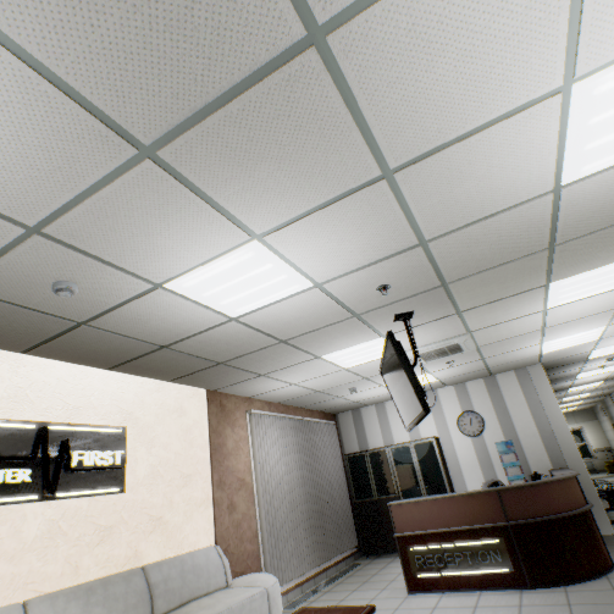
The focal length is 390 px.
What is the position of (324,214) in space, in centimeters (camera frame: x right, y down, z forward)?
(11, -65, 273)

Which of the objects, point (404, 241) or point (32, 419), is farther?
point (32, 419)

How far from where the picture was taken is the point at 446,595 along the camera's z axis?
541cm

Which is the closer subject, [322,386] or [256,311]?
[256,311]

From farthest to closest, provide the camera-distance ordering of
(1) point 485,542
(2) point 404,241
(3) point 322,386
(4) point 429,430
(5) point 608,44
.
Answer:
(4) point 429,430 > (3) point 322,386 > (1) point 485,542 > (2) point 404,241 > (5) point 608,44

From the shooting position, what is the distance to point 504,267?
4.02 metres

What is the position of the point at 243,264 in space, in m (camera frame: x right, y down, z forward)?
(-0.52, -0.34, 3.13)

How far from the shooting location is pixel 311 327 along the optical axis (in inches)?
182

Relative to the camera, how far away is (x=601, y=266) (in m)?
4.44

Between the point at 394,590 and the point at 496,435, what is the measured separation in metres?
4.20

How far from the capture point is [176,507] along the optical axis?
5033 mm

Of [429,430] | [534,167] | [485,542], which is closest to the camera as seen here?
[534,167]

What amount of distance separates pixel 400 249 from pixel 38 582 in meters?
4.39

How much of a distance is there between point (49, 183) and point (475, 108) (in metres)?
2.34

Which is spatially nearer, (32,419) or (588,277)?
(32,419)

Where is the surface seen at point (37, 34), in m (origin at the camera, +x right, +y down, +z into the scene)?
(-1.03, -1.03, 1.45)

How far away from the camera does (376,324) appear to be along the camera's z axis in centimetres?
487

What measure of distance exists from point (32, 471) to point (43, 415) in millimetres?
555

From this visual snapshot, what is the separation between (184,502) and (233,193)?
4500 millimetres

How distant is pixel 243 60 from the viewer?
168cm

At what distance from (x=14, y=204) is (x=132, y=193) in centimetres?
65

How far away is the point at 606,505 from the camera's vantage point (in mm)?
10573

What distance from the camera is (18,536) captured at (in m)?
3.42
